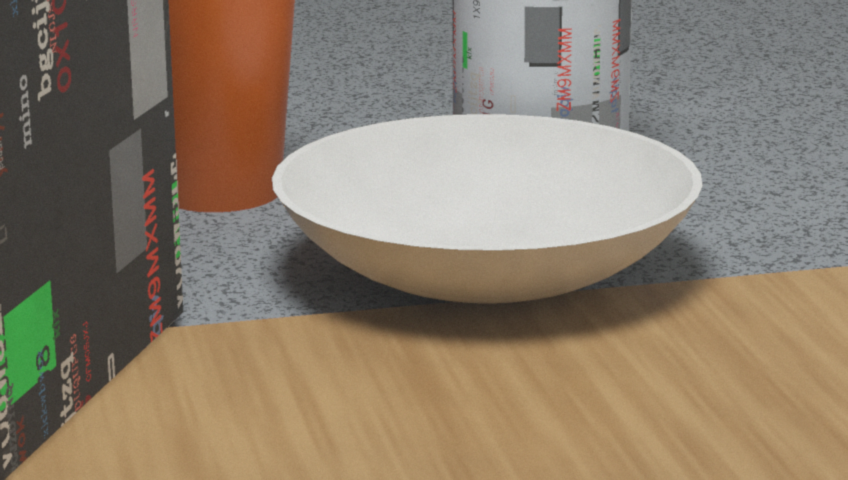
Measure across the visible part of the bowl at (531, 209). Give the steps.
Real span ≈ 13.2 cm
Edges: (281, 202), (686, 214)
Apparent span = √((686 - 281)² + (214 - 202)²) = 405 px
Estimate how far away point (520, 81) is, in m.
0.801
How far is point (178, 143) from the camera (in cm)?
79.7
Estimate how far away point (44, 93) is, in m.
0.590
